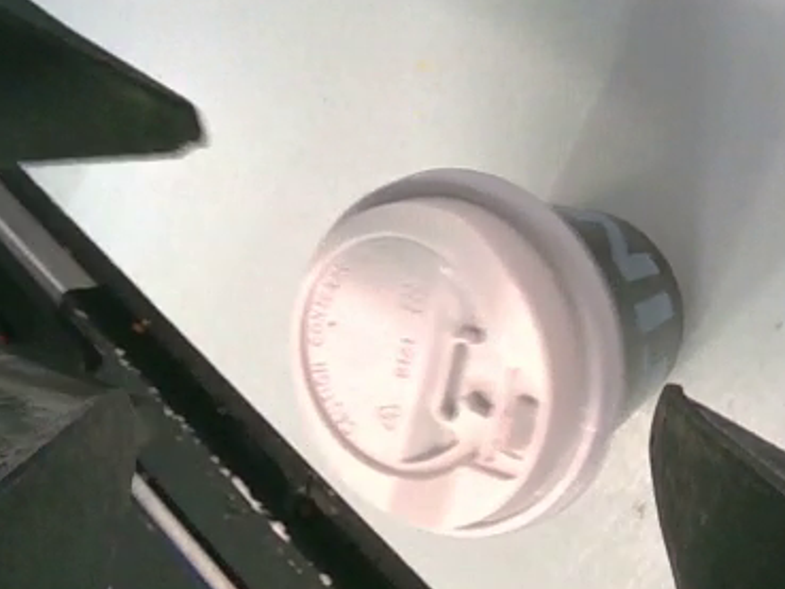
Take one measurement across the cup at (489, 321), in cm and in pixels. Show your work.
Real span ≈ 8.1 cm
Edge pixels: (423, 525), (531, 196)
Span in pixels = √((531 − 423)² + (525 − 196)²) = 346 px
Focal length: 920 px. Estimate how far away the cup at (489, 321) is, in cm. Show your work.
Distance = focal length × real span ÷ span in pixels = 920 × 8.1 ÷ 346 = 21.5 cm
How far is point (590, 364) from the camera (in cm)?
19.9
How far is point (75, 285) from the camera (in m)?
0.471
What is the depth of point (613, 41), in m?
0.283
